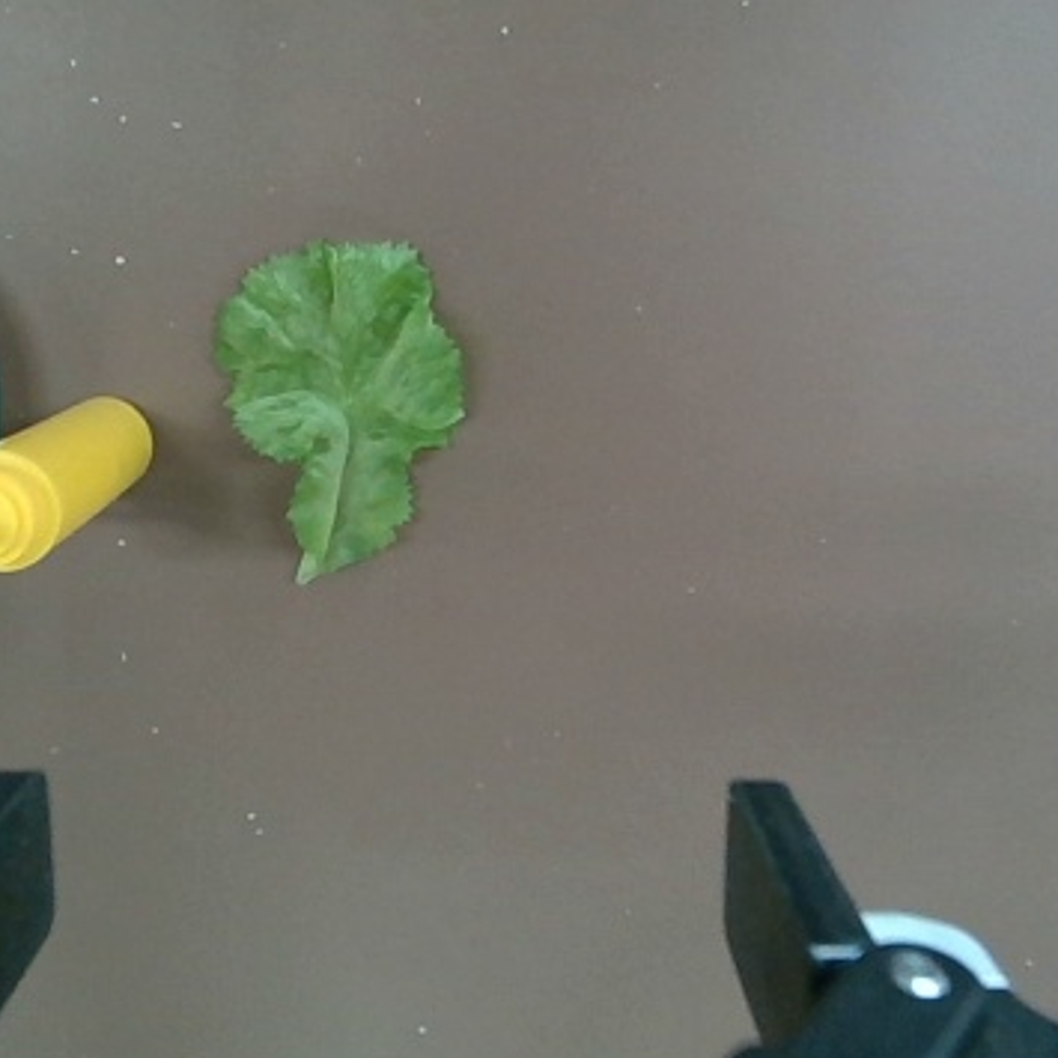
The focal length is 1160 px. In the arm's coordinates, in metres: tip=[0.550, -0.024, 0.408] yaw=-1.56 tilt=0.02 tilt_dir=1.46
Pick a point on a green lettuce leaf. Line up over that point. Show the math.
Green lettuce leaf: at (338, 359)
Where the gripper would land: (466, 414)
Error right in the picture ≈ -0.061 m
Error up in the picture ≈ 0.029 m
Picture right, in the arm's axes = (cos(yaw), sin(yaw)) = (cos(-1.56), sin(-1.56)) = (0.011, -1.000)
Picture up, in the arm's axes = (-sin(yaw), cos(yaw)) = (1.000, 0.011)
Move = error right × picture right + error up × picture up = -0.061 × (0.011, -1.000) + 0.029 × (1.000, 0.011) = (0.028, 0.061) m
Target = tip + move = (0.550, -0.024) + (0.028, 0.061) = (0.578, 0.037) m
Length of the move = √(0.028² + 0.061²) = 0.067 m
Already lined up (within 0.02 m)? 0.067 ≥ 0.02, so no
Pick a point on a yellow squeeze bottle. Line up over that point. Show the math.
Yellow squeeze bottle: at (13, 499)
Where the gripper would land: (466, 414)
Error right in the picture ≈ -0.165 m
Error up in the picture ≈ -0.010 m
Picture right, in the arm's axes = (cos(yaw), sin(yaw)) = (cos(-1.56), sin(-1.56)) = (0.011, -1.000)
Picture up, in the arm's axes = (-sin(yaw), cos(yaw)) = (1.000, 0.011)
Move = error right × picture right + error up × picture up = -0.165 × (0.011, -1.000) + (-0.010) × (1.000, 0.011) = (-0.012, 0.165) m
Target = tip + move = (0.550, -0.024) + (-0.012, 0.165) = (0.538, 0.141) m
Length of the move = √((-0.012)² + 0.165²) = 0.165 m
Already lined up (within 0.02 m)? 0.165 ≥ 0.02, so no
